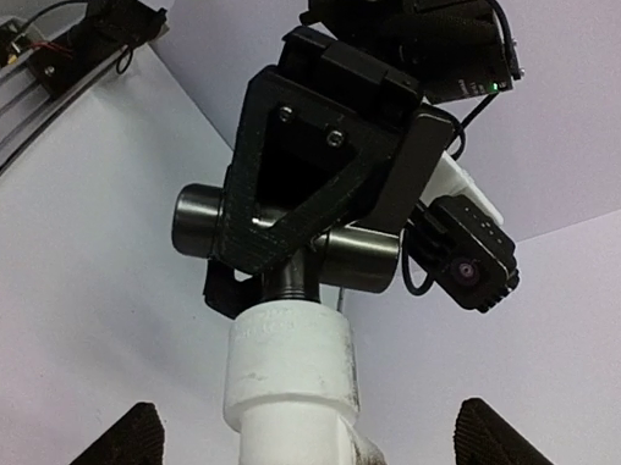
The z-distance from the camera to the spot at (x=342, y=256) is 149 millimeters.
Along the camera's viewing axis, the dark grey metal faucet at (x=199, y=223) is 142 millimeters out.
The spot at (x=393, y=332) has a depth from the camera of 924 millimeters.
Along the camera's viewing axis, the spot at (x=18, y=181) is 403 millimeters out.
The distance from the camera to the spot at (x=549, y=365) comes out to 668 millimeters.
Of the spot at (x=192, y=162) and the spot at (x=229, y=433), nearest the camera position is the spot at (x=229, y=433).
